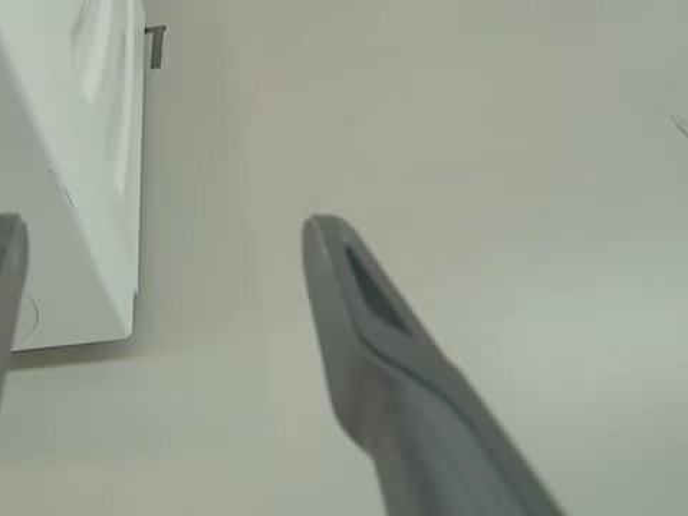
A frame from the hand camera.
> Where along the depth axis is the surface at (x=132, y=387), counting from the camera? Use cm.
51.4 cm.
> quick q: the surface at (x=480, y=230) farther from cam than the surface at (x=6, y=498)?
Yes.
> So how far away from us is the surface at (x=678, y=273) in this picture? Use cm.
58.7 cm.
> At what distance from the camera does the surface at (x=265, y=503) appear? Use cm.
46.2 cm.
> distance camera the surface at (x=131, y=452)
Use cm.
48.1 cm.
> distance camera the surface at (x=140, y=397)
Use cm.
50.9 cm.
